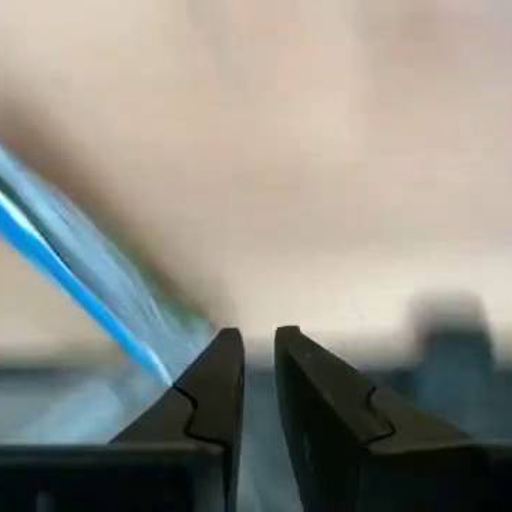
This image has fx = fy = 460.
So is the loose blue granola bar at column 39, row 243 left of the fingers, or right of them? Reply in plain English.
I'd say left.
Along the approach axis only, how far from the fingertips to the loose blue granola bar at column 39, row 243? Reply in plain English.
Approx. 56 mm.
Find the gripper-frame vertical offset from the pointing axis to the loose blue granola bar at column 39, row 243. Reply in plain English.
About 6 mm up.
